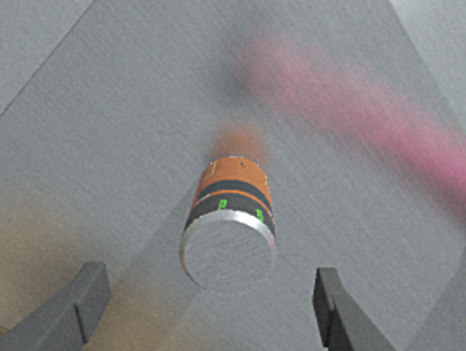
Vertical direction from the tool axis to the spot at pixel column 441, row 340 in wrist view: down
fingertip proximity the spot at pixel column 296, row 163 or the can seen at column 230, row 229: the can seen at column 230, row 229
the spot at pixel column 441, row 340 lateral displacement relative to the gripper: 24.5 cm right
